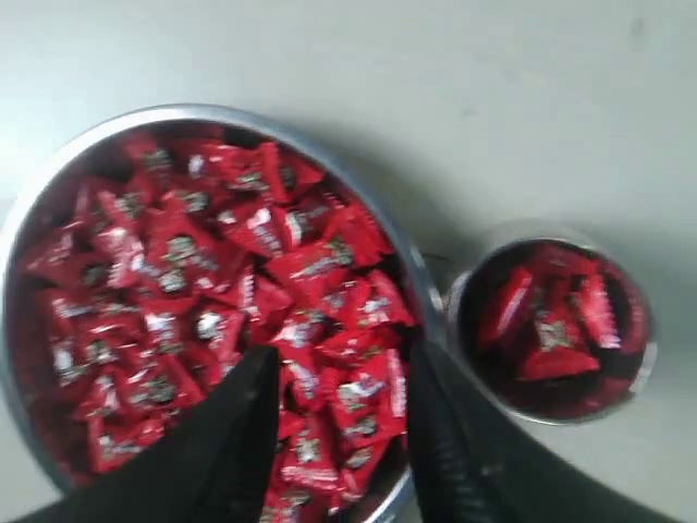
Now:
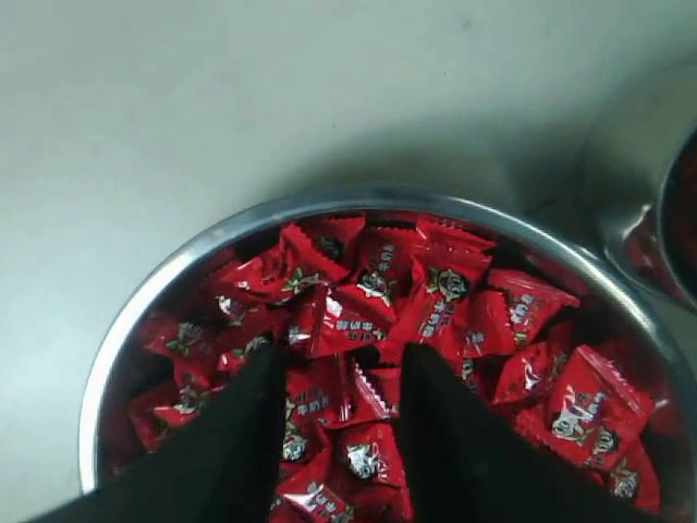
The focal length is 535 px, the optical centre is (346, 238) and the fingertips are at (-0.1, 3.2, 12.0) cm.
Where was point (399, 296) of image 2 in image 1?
[308, 240]
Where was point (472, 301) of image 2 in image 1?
[348, 275]
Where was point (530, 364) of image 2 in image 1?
[355, 339]
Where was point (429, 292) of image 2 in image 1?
[324, 247]
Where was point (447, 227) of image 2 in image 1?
[367, 219]
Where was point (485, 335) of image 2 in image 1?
[342, 305]
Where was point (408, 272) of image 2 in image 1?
[323, 228]
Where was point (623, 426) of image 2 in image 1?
[384, 424]
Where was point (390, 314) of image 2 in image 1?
[292, 244]
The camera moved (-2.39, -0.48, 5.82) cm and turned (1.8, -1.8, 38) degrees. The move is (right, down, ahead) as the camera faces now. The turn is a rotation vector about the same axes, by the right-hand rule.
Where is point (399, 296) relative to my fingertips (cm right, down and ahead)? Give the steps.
Same point in image 1: (308, 240)
Lens distortion: small
Corrected for the turn = (308, 240) rotated by (-1.8, 1.8, -38) degrees = (338, 273)
Parallax in x = 338 − 399 = -61 px
Pixels from centre = 338 − 346 = -8 px
Depth = (focal length × move right − pixels from centre × move ahead) ÷ parallax = (535 × (-2.39) − (-8) × 5.82) ÷ (-61) = (-1278.65 − (-46.56)) ÷ (-61) = -1232.09 ÷ (-61) = 20.2 cm
Right of the camera = (x − centre x) × depth ÷ focal length = (399 − 346) × 20.2 ÷ 535 = 2.0 cm
Down from the camera = (y − centre y) × depth ÷ focal length = (296 − 238) × 20.2 ÷ 535 = 2.2 cm
From the fingertips = (right, down, depth) − fingertips = (2.0, 2.2, 20.2) − (-0.1, 3.2, 12.0) = (2.1, -1.0, 8.2) cm
Between the fingers? no
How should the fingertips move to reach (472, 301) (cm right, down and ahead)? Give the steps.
Same point in image 1: (348, 275)
Lens distortion: small
Corrected for the turn = (348, 275) rotated by (-1.8, 1.8, -38) degrees = (391, 276)
Parallax in x = 391 − 472 = -81 px
Pixels from centre = 391 − 346 = 45 px
Depth = (focal length × move right − pixels from centre × move ahead) ÷ parallax = (535 × (-2.39) − 45 × 5.82) ÷ (-81) = (-1278.65 − 261.9) ÷ (-81) = -1540.55 ÷ (-81) = 19.0 cm
Right of the camera = (x − centre x) × depth ÷ focal length = (472 − 346) × 19.0 ÷ 535 = 4.5 cm
Down from the camera = (y − centre y) × depth ÷ focal length = (301 − 238) × 19.0 ÷ 535 = 2.2 cm
From the fingertips = (right, down, depth) − fingertips = (4.5, 2.2, 19.0) − (-0.1, 3.2, 12.0) = (4.6, -1.0, 7.0) cm
Between the fingers? no
